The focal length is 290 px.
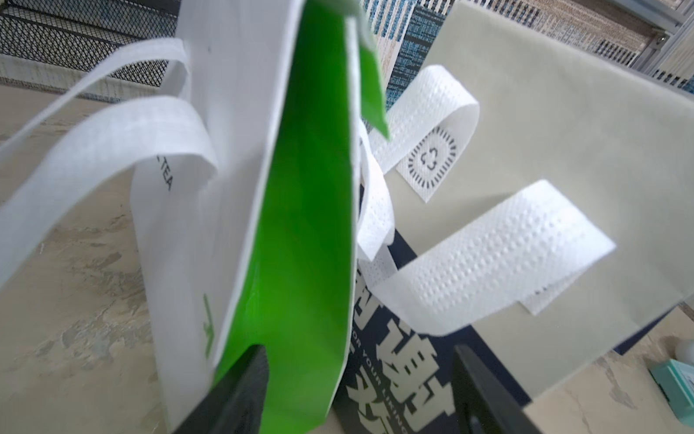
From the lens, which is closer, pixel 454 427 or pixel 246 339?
pixel 246 339

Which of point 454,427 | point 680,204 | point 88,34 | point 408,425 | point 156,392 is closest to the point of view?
point 680,204

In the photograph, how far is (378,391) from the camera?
18.8 cm

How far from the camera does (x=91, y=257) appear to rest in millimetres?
290

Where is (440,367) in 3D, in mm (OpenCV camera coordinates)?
(46, 68, 145)

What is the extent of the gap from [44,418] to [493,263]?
29.0cm

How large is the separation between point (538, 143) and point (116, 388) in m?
0.304

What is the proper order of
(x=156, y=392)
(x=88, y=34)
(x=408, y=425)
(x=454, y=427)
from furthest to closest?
1. (x=88, y=34)
2. (x=156, y=392)
3. (x=408, y=425)
4. (x=454, y=427)

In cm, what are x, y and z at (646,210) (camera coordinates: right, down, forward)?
(9.1, -0.2, 8.4)

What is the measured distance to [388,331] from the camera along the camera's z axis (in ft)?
0.564

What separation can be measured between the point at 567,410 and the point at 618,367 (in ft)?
0.429

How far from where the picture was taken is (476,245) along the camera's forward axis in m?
0.102

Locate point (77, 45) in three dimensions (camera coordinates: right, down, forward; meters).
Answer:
(-0.382, -0.230, 0.422)

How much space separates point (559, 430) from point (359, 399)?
0.782ft

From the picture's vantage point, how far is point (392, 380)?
176mm

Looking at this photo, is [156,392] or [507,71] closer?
[507,71]

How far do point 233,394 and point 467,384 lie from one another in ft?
0.207

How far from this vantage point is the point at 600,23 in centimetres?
53.2

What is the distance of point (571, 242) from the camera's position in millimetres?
85

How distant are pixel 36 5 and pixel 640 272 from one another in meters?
0.650

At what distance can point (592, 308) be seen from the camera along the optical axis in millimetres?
96

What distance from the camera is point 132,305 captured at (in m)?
0.271
